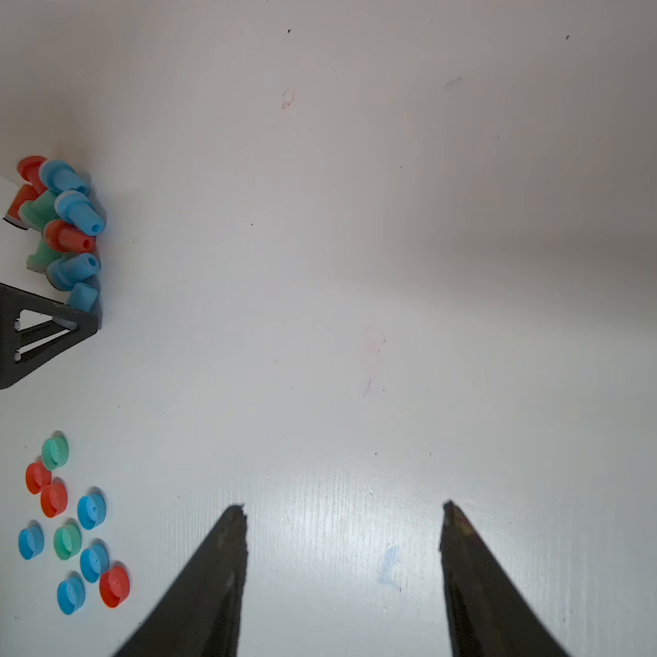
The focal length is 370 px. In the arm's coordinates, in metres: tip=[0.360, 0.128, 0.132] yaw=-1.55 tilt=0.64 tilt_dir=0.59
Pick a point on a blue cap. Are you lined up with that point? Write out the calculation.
Blue cap: at (94, 562)
Where the gripper would land if lowered straight down: (425, 432)
Offset right in the picture ~ -0.275 m
Offset up in the picture ~ -0.125 m
Picture right, in the arm's axes = (cos(yaw), sin(yaw)) = (cos(-1.55), sin(-1.55)) = (0.021, -1.000)
Picture up, in the arm's axes = (-sin(yaw), cos(yaw)) = (1.000, 0.021)
Move = offset right * picture right + offset up * picture up = -0.275 * (0.021, -1.000) + (-0.125) * (1.000, 0.021) = (-0.131, 0.272) m
Target = tip + move = (0.360, 0.128) + (-0.131, 0.272) = (0.229, 0.400) m
Length of the move = sqrt((-0.131)**2 + 0.272**2) = 0.302 m
Lined up (within 0.02 m)? 0.302 >= 0.02, so no
